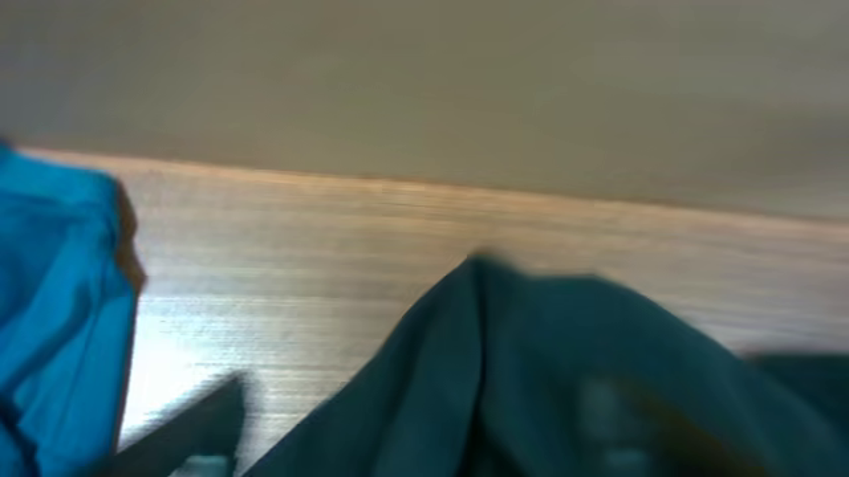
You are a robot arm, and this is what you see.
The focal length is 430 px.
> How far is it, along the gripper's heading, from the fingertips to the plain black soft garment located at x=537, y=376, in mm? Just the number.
112
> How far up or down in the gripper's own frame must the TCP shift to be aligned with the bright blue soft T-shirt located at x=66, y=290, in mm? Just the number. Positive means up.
-69
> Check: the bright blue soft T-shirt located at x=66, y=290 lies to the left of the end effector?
Yep
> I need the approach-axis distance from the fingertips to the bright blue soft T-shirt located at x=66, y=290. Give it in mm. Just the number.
146
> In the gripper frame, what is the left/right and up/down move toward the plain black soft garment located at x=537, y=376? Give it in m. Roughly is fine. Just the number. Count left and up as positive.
-0.06, -0.10
